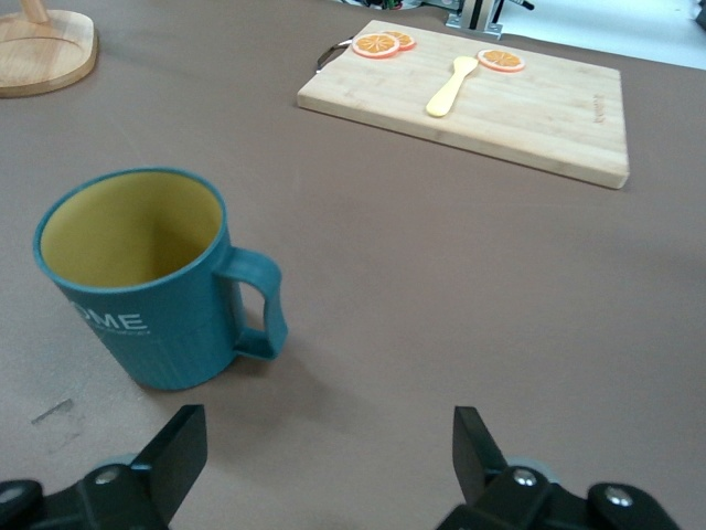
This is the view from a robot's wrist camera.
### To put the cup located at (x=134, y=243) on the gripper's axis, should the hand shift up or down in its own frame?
Up

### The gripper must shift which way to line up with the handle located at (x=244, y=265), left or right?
Left

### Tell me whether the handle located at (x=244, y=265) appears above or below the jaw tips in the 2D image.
Above

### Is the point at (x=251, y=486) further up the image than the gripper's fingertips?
No

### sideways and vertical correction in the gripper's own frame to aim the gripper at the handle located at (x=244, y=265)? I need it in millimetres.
42 mm left and 61 mm up

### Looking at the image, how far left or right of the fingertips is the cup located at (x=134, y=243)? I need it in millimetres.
115 mm left

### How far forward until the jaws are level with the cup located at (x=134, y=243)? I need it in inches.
3.2 in

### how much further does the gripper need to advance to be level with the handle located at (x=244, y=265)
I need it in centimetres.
4.0 cm

